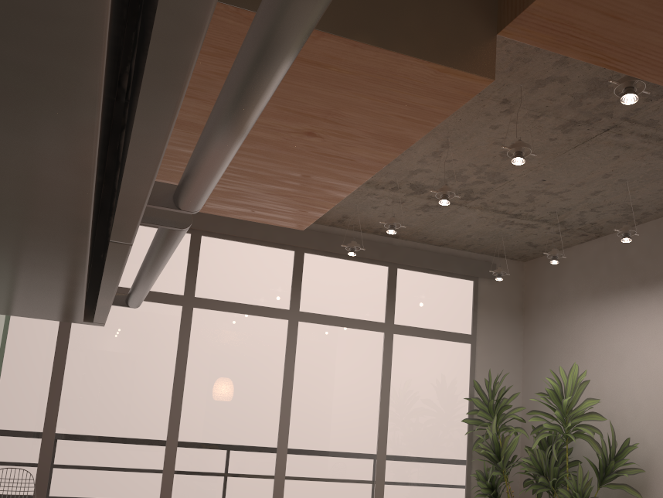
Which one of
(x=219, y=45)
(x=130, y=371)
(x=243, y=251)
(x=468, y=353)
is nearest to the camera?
(x=219, y=45)

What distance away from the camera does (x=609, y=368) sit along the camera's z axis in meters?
6.16

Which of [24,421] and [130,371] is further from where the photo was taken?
[130,371]

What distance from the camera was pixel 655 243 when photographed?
19.4 feet

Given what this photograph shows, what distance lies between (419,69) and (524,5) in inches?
15.4

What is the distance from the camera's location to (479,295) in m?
7.38

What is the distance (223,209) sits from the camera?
4065 millimetres

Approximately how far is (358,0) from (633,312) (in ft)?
15.6

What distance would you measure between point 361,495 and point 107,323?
2.87 meters

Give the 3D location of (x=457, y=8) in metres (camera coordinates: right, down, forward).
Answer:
(0.44, -0.82, 2.41)

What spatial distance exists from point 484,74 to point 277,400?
4.57m

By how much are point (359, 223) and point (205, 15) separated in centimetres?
655

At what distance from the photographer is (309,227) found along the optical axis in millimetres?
6860

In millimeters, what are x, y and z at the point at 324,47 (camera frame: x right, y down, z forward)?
(-21, -657, 2293)

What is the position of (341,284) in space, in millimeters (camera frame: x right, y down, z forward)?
(104, 363, 6842)

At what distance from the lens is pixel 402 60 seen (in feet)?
7.65

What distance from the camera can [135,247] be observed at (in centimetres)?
622

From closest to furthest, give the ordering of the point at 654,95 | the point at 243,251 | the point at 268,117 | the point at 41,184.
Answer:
the point at 41,184
the point at 268,117
the point at 654,95
the point at 243,251

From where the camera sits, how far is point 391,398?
6758 mm

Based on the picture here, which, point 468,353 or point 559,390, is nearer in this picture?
point 559,390

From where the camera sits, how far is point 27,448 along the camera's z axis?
5541mm

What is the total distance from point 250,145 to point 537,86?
181cm

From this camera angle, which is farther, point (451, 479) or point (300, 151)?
point (451, 479)
